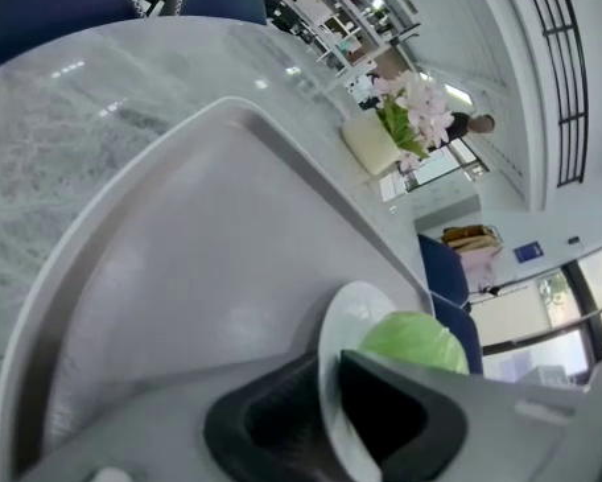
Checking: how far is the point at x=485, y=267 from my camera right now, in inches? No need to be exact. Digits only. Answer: 105
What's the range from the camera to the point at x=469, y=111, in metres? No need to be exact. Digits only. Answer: 3.09
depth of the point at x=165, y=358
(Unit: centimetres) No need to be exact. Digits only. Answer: 7
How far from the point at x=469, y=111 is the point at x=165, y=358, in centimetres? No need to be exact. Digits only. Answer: 560
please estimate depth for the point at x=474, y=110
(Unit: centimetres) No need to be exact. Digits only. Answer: 289
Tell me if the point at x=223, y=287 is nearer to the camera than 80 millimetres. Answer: no
